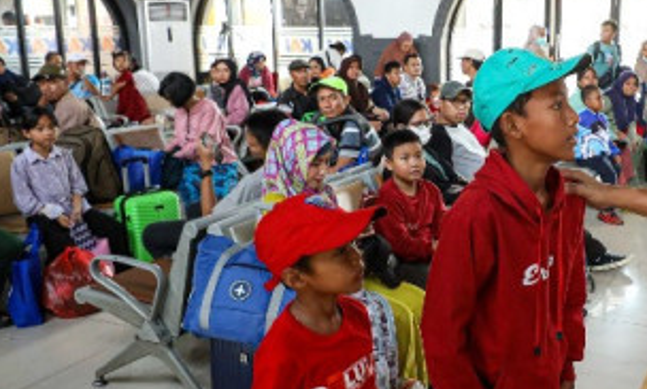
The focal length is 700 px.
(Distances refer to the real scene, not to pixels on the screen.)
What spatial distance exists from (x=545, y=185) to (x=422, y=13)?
389 inches

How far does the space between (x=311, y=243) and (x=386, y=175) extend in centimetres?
271

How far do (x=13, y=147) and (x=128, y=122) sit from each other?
343 centimetres

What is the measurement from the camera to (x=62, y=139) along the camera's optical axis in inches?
245

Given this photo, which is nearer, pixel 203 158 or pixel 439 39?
pixel 203 158

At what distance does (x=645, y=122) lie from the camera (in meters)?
7.71

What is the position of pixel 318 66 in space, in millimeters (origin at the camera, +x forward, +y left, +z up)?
(8920, -4, 1581)

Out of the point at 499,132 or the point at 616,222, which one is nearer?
the point at 499,132

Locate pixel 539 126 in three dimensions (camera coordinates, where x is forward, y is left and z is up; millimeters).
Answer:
(1495, -480, 152)

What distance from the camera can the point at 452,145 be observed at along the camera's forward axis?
534cm

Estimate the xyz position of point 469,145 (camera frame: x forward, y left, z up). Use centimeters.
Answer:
(543, -116, 39)

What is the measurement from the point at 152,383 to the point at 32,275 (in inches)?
52.0

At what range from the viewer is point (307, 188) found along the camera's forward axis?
11.3 ft

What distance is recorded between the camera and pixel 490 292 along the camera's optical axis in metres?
1.59

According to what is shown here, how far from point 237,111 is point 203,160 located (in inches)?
130

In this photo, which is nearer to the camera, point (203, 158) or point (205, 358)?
point (205, 358)

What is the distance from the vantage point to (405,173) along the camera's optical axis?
3.55 metres

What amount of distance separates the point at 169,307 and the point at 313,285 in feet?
7.12

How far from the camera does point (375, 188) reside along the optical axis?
4.18 m

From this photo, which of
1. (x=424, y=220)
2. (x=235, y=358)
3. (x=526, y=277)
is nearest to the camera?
(x=526, y=277)

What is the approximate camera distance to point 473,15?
1207 centimetres

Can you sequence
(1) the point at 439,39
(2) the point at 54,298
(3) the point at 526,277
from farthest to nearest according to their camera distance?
(1) the point at 439,39 → (2) the point at 54,298 → (3) the point at 526,277

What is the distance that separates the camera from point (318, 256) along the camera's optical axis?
1672mm
